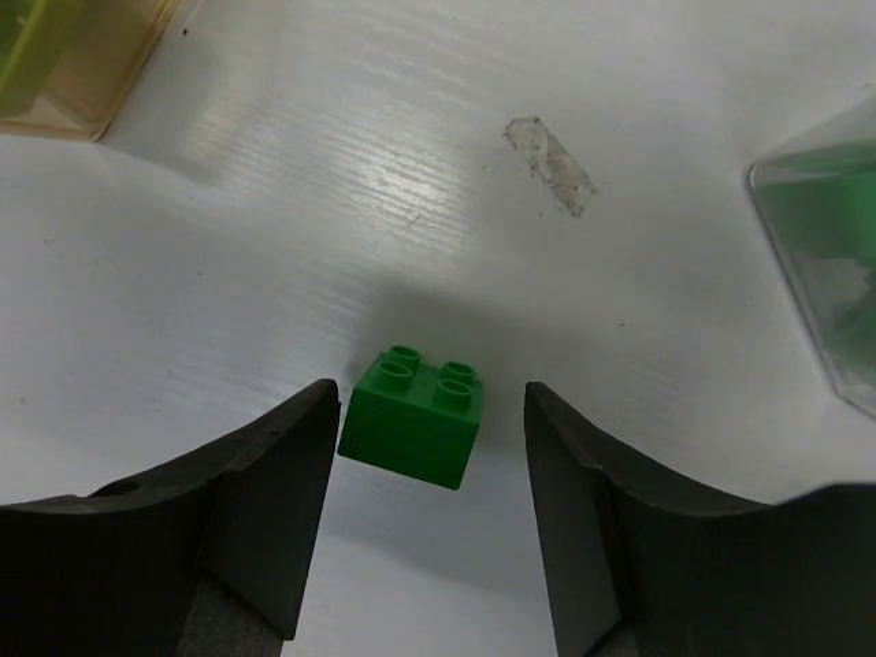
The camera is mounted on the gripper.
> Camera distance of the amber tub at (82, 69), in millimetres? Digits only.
130
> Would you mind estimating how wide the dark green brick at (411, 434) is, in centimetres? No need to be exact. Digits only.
3
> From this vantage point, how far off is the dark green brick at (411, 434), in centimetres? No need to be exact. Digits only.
13
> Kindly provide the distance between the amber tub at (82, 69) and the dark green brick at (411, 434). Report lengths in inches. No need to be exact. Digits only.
5
